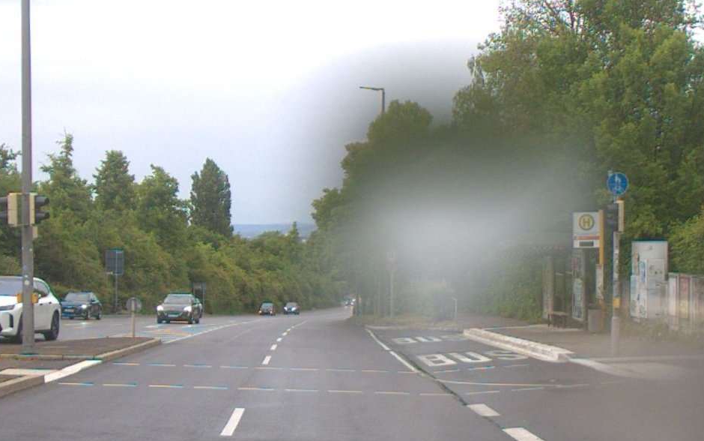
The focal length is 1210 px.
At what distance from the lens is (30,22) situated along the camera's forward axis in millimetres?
23936

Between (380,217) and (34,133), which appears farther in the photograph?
(380,217)

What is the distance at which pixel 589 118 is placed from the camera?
33.3m

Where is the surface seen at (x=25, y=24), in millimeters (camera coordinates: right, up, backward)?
(-6425, 3671, -23886)

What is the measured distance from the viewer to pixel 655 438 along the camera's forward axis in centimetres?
1238

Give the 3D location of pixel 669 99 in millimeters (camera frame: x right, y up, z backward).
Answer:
(8247, 2983, -31817)

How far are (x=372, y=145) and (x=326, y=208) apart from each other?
3707 mm

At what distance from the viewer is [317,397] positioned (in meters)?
17.8

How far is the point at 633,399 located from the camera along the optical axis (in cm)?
1635

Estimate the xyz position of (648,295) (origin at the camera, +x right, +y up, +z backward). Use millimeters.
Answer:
(7470, -1822, -30626)

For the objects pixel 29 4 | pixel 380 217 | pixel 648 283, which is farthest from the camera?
pixel 380 217

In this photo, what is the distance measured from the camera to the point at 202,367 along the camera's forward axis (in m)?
23.3

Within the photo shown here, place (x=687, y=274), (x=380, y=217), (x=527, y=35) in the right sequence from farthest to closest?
(x=380, y=217) → (x=527, y=35) → (x=687, y=274)

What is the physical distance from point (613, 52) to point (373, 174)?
25161 mm

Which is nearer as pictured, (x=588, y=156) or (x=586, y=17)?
(x=588, y=156)

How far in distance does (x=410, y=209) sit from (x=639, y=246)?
2654 centimetres

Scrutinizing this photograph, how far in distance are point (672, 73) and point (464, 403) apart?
17717 millimetres

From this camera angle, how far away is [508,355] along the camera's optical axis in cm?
2648

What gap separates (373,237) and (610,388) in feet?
132

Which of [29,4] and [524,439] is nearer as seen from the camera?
[524,439]

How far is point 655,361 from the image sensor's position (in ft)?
71.4

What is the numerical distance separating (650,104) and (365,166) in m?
26.8

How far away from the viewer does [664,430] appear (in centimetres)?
1295
